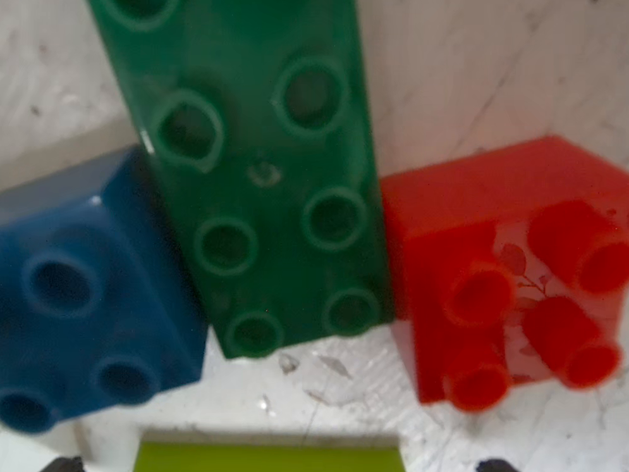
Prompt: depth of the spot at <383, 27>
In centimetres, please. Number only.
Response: 6.2

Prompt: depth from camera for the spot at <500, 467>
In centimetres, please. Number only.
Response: 9.1

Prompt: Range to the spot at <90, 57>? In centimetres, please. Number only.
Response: 5.8

